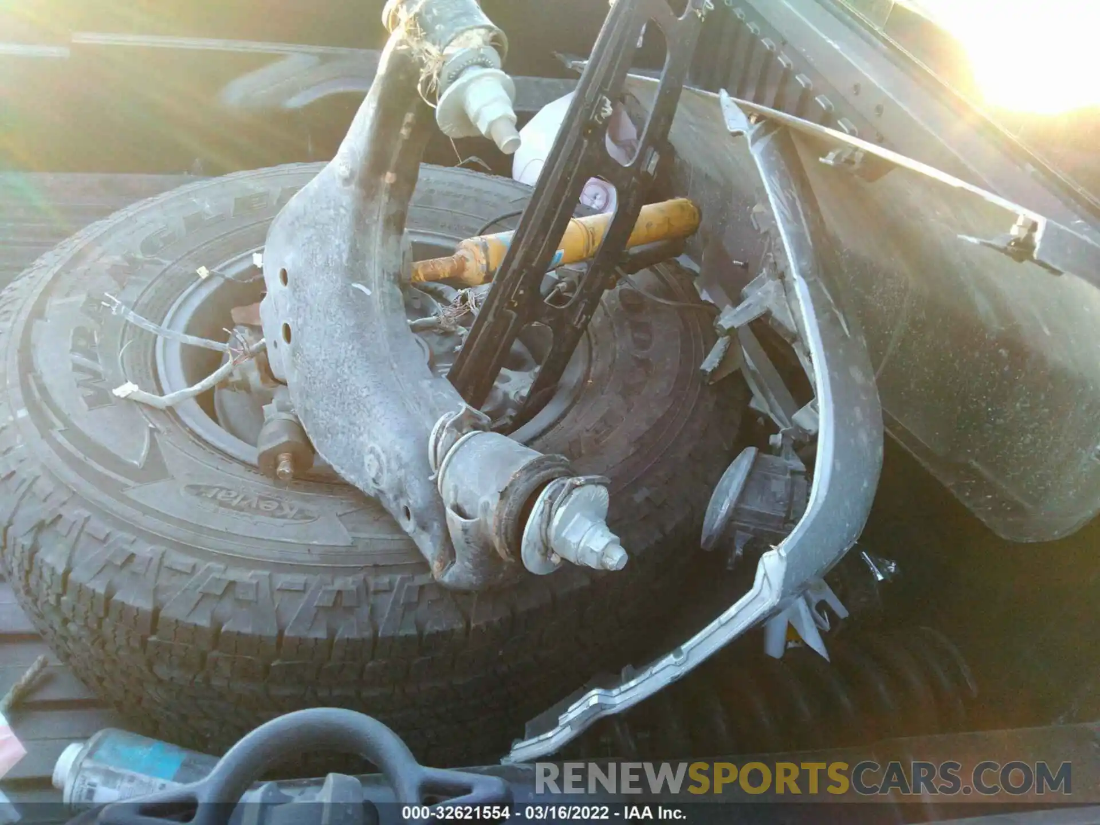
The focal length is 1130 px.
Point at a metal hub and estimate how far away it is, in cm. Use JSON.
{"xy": [423, 310], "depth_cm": 127.0}
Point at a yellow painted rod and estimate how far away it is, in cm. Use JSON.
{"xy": [571, 244], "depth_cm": 109.5}
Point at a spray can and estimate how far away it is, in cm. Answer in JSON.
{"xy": [124, 768], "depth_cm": 91.0}
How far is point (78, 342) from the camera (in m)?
1.09
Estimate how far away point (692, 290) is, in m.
1.23
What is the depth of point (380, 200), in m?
1.01
